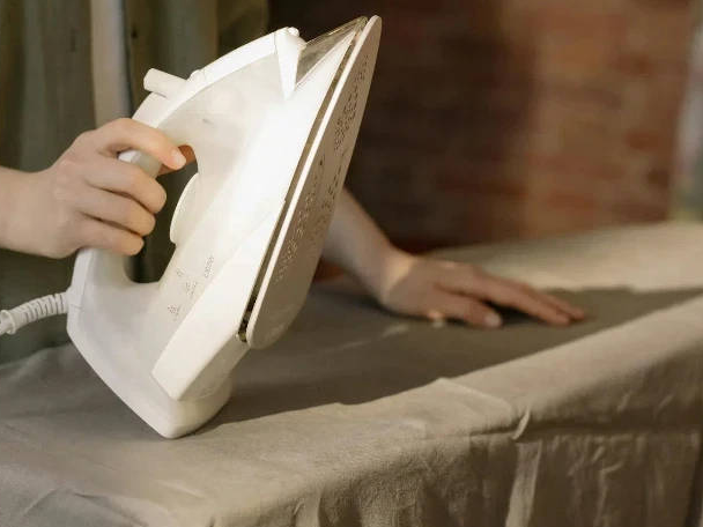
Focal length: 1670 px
**Question:** Any idea how wide the white iron at 227,222 is? Round it. Don't use digits.
**Answer:** Thirteen centimetres.

**Question:** how long the white iron at 227,222 is? Round it. Don't use digits.
**Answer:** Twenty-six centimetres.

